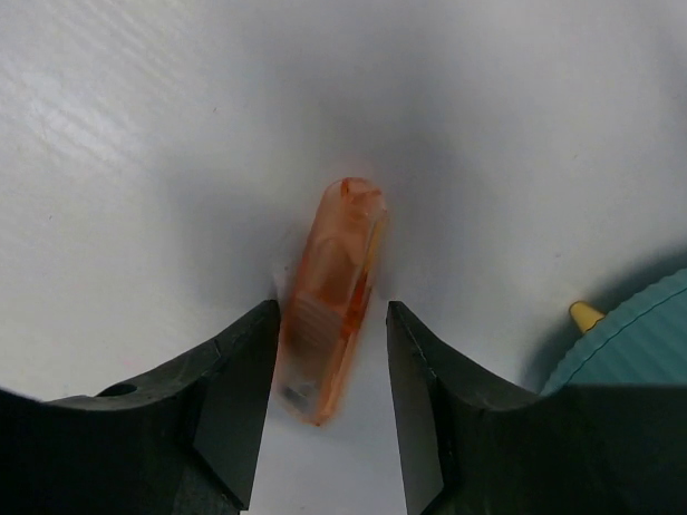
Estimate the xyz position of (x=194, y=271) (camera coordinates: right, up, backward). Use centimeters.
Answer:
(-4.7, -0.4, -13.7)

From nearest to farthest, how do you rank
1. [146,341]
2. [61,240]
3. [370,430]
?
[61,240] → [146,341] → [370,430]

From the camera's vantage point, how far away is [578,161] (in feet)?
0.44

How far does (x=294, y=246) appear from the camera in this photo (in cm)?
13.8

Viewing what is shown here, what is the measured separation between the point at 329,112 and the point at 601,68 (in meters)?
0.08

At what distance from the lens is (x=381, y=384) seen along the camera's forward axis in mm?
176

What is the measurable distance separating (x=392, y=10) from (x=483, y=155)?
0.05 metres

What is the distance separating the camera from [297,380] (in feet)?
0.50

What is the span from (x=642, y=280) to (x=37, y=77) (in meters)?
0.20

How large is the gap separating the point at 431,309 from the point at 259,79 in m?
0.10

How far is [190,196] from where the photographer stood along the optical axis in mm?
124

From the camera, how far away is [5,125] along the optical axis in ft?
0.36

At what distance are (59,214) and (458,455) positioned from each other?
12.2cm

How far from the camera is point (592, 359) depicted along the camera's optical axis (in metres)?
0.15

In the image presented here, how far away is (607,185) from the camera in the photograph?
5.55 inches

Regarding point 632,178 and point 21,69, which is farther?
point 632,178

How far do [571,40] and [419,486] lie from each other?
0.383ft

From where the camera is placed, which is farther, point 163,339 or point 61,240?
point 163,339

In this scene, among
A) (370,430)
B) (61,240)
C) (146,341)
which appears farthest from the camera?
(370,430)

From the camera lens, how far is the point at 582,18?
0.11 meters

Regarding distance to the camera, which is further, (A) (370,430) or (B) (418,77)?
(A) (370,430)

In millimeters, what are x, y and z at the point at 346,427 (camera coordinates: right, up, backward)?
(1, -73, -187)

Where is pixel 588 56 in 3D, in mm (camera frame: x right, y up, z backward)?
(67, 55, -118)
